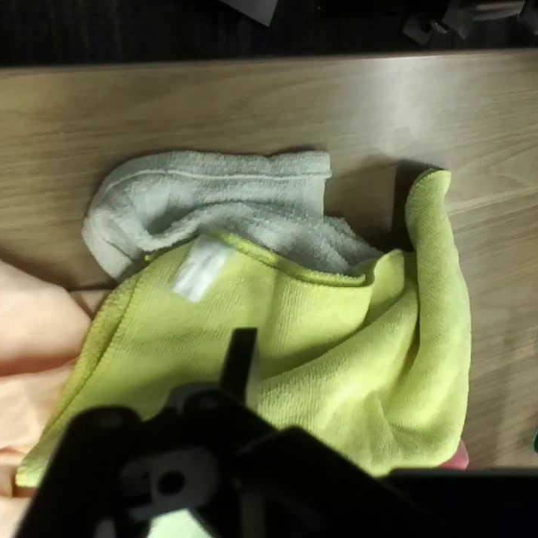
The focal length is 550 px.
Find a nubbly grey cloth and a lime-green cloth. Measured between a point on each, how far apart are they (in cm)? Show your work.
Nubbly grey cloth: pixel (211, 196), depth ≈ 29.8 cm
Lime-green cloth: pixel (347, 359), depth ≈ 29.1 cm
Difference across the image ≈ 11.4 cm
Depth difference = 29.8 - 29.1 = 0.7 cm
Straight-line distance = sqrt(difference across the image^2 + depth difference^2) = sqrt(11.4^2 + 0.7^2) = 11.4 cm
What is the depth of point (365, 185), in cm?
36.7
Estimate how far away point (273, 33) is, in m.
1.05
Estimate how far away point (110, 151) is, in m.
0.28
